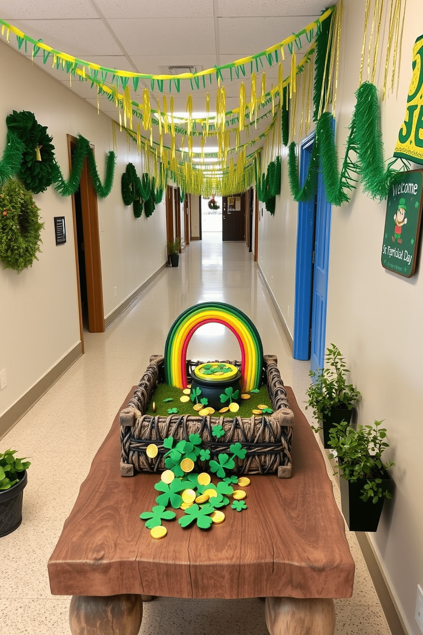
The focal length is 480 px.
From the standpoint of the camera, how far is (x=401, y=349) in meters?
1.73

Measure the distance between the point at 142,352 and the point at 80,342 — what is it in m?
0.66

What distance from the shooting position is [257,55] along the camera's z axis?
8.14 feet

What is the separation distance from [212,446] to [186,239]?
681 inches

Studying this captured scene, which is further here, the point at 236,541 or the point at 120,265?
the point at 120,265

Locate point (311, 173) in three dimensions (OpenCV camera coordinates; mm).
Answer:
(739, -1071, 3543)

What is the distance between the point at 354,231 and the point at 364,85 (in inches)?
28.5

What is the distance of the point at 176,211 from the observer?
14.8m

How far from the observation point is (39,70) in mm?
3893

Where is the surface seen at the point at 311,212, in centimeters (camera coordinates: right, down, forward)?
(93, -98, 446)

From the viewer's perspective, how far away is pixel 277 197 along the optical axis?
21.2 ft

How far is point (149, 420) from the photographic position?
4.83ft

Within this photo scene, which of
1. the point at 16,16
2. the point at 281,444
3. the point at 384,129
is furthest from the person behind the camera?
the point at 16,16

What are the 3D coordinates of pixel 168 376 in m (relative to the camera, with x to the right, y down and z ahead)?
(-0.17, 0.24, 1.93)

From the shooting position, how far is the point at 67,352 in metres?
4.67

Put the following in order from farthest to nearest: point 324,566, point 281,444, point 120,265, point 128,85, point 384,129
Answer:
point 120,265
point 128,85
point 384,129
point 281,444
point 324,566

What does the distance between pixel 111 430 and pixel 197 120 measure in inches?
102

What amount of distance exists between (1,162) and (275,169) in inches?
147

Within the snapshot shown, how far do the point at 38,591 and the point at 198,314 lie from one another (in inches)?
53.1

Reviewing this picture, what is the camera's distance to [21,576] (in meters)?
2.09

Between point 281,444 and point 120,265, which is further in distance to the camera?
point 120,265

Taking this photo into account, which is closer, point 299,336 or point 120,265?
point 299,336

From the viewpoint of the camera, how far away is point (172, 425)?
1.46 metres
